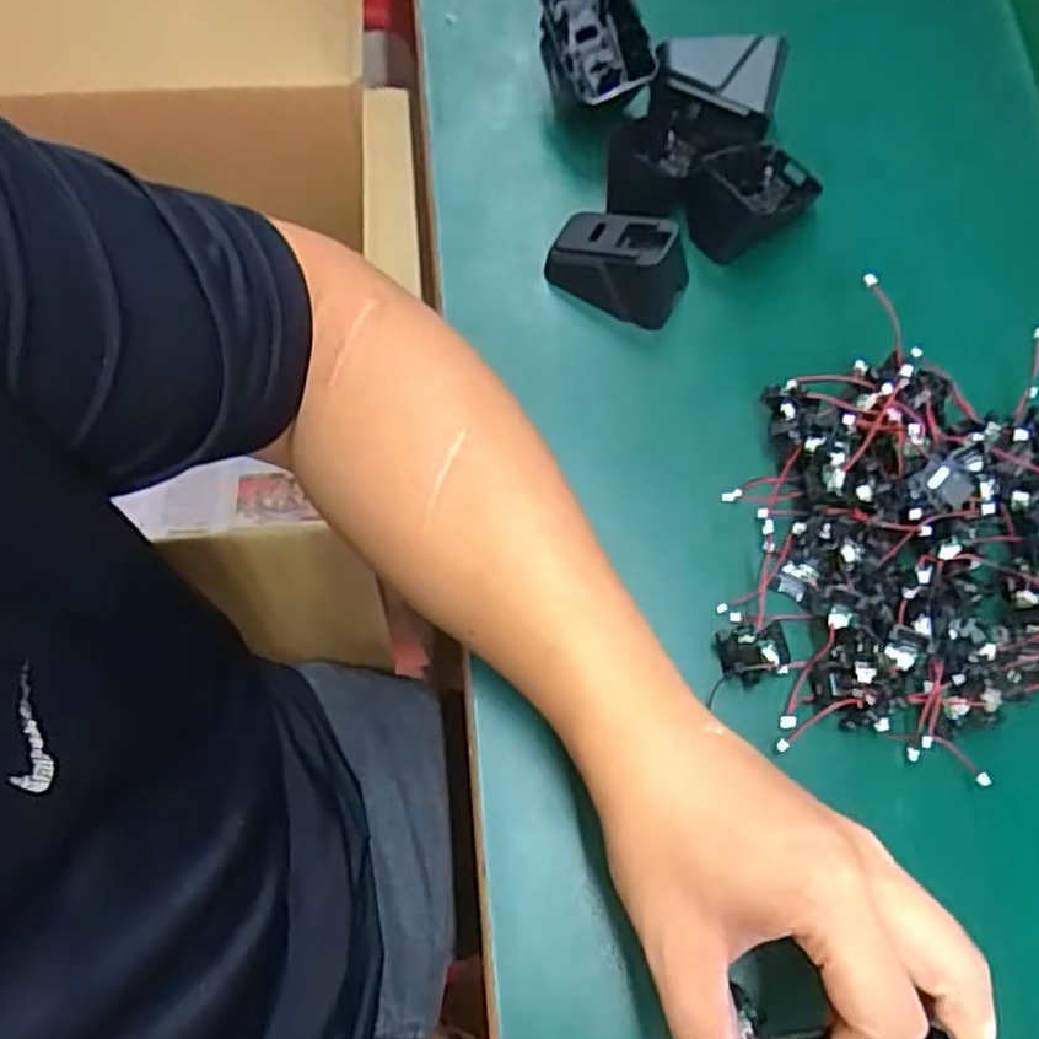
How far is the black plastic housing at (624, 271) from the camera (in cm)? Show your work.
Opposite edges: (543, 271), (687, 271)
Real span ≈ 7.3 cm
Apparent span = 687 - 543 = 144 px
Focal length ≈ 870 px
Distance = focal length × real span / apparent span = 870 × 7.3 / 144 = 44.1 cm
